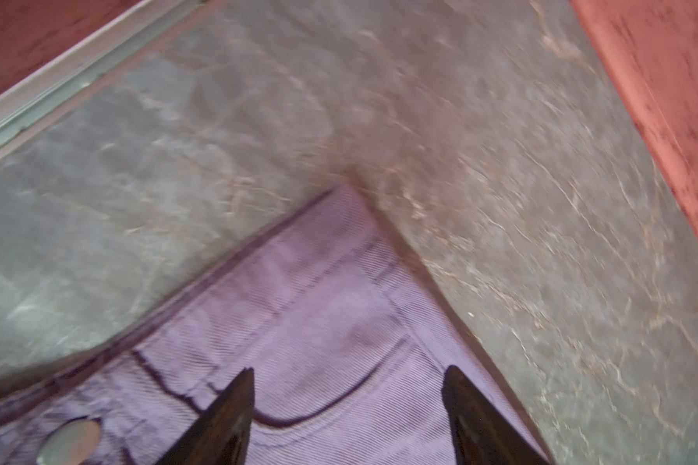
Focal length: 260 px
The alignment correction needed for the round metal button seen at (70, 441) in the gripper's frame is 13 cm left and 5 cm down.
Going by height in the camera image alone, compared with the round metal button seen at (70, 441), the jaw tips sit higher.
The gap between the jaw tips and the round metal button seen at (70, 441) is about 15 cm.
